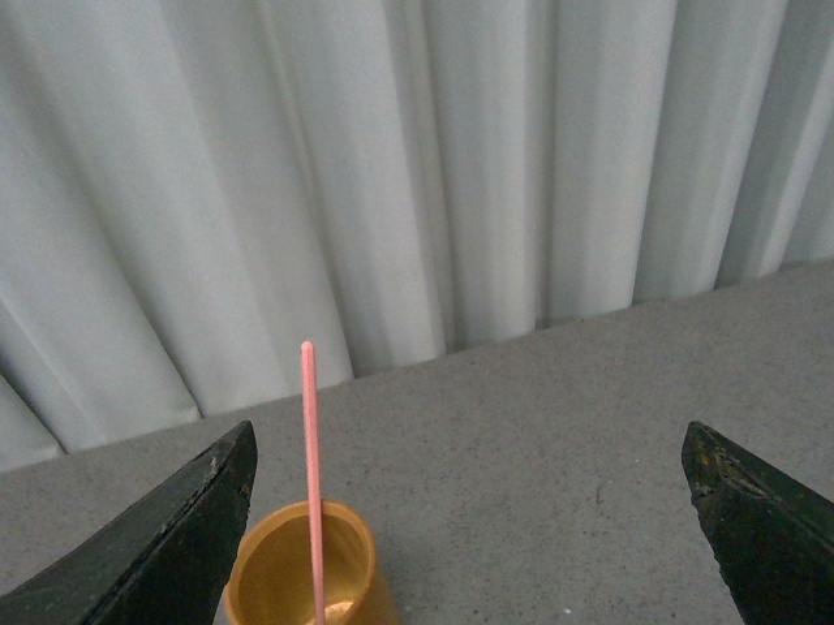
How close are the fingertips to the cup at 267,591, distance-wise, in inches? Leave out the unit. 10.1
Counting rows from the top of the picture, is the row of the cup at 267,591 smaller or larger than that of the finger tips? larger
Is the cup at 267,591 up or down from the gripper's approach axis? down
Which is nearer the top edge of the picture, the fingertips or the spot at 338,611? the fingertips
